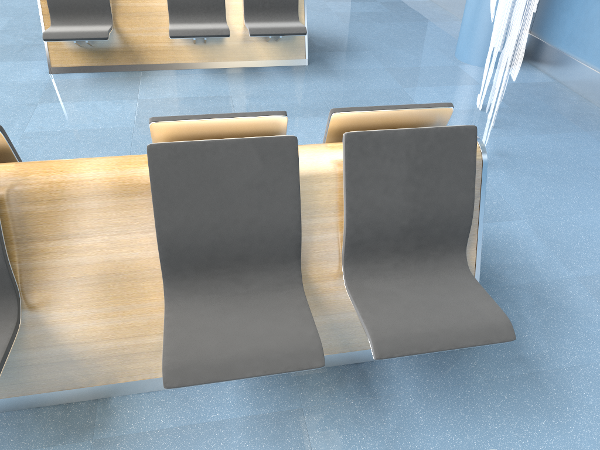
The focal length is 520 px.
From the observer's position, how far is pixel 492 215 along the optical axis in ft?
9.76

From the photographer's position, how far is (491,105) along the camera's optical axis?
3141 millimetres

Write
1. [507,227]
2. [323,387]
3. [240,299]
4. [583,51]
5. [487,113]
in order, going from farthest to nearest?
[583,51], [487,113], [507,227], [323,387], [240,299]

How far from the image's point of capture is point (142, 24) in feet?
14.8

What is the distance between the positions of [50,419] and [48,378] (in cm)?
14

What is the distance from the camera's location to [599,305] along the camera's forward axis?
241 centimetres

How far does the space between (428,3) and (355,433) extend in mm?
6520

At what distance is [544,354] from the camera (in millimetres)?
2166

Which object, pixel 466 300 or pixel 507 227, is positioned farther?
pixel 507 227

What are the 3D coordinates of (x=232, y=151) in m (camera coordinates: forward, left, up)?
(1.70, 0.22, 0.24)

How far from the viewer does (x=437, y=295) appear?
73.5 inches

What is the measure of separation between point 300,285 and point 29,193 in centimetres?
96

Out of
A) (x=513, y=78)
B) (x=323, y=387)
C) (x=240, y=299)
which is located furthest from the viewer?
(x=513, y=78)

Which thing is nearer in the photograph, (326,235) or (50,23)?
(326,235)

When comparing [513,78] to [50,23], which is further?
[50,23]

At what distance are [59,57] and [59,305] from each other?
11.1 ft

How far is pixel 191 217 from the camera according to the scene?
1.73 metres

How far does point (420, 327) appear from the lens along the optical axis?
1711 mm

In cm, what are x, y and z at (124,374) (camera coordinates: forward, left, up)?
(192, 65, -55)

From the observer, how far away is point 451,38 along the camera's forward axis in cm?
572

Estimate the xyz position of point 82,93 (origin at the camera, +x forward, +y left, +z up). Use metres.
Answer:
(4.17, 1.75, 1.06)

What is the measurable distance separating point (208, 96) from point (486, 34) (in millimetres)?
2651

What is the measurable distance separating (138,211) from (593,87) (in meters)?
4.11
